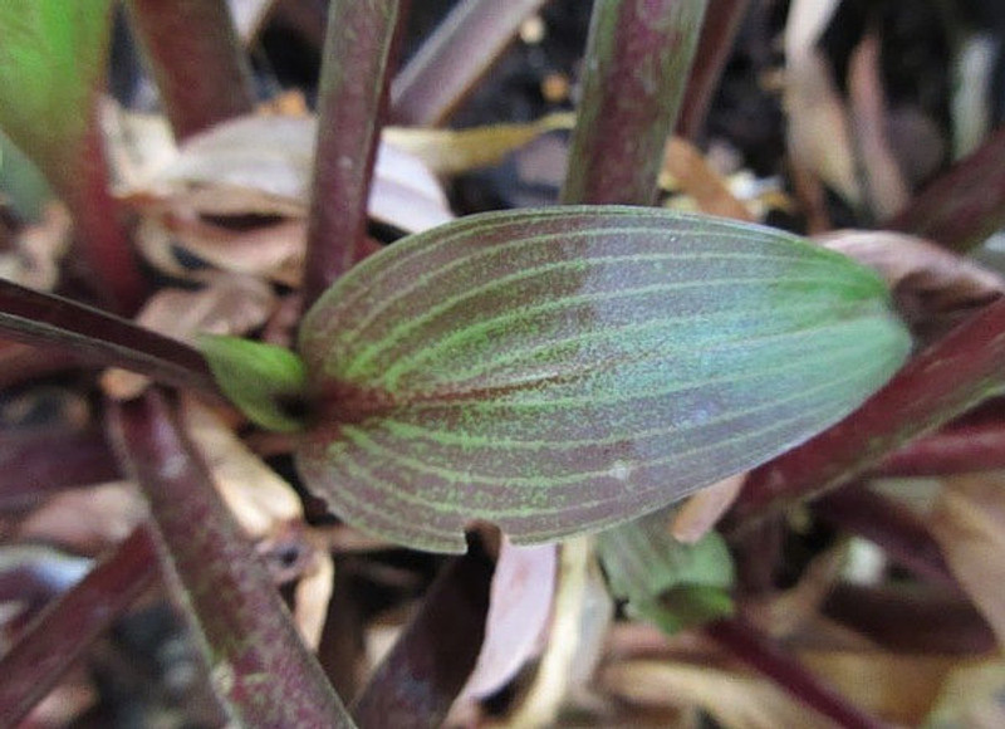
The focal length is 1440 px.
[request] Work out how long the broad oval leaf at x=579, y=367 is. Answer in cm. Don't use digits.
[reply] Six centimetres
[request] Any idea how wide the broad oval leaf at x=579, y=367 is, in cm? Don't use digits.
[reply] Three centimetres
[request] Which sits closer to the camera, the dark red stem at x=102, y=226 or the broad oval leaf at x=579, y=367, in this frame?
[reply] The broad oval leaf
